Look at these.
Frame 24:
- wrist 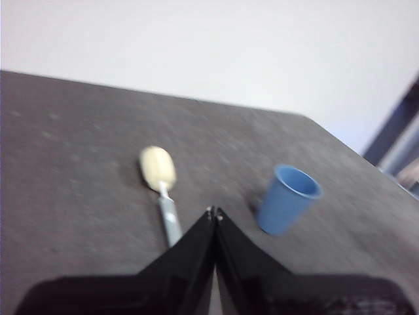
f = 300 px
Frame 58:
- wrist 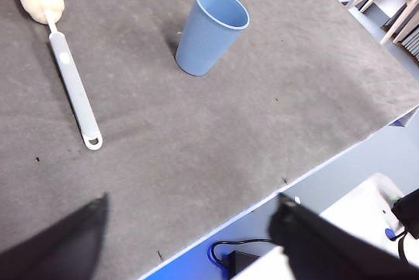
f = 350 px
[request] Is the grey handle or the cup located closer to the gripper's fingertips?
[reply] The grey handle
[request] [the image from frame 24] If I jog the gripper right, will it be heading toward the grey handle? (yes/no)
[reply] No
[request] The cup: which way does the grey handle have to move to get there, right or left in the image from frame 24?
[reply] Right
